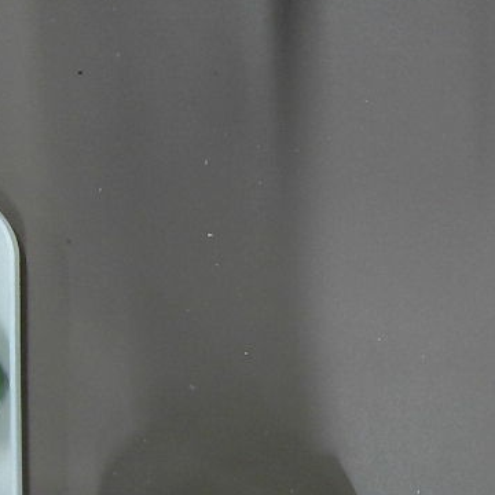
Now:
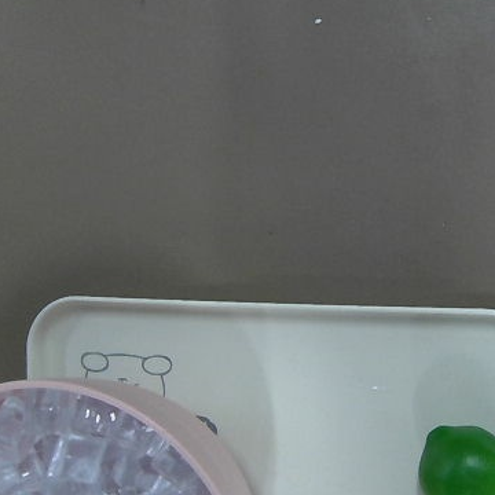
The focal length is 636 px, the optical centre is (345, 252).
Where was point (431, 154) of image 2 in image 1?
out of view
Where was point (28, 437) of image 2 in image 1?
out of view
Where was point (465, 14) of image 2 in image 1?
out of view
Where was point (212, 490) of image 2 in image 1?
out of view
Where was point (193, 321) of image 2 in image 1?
out of view
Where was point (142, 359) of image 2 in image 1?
out of view
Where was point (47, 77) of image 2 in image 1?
out of view
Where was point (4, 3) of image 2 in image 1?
out of view
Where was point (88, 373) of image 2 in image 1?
out of view
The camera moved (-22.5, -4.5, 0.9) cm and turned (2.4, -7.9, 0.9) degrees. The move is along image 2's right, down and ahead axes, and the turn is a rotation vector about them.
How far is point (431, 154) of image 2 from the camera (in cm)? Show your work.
Match in image 1: out of view, so can't triangulate
Depth ≈ 34.6 cm
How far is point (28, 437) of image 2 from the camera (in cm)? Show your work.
Match in image 1: out of view, so can't triangulate
Depth ≈ 31.2 cm
